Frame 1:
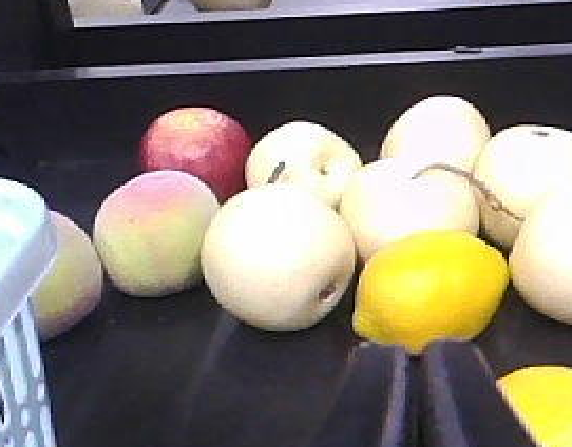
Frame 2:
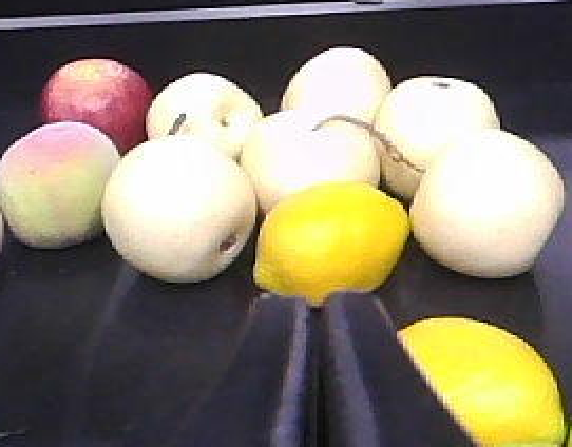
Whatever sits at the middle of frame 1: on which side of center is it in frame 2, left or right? Left
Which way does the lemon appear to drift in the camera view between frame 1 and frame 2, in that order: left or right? Left
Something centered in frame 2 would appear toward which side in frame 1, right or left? Right
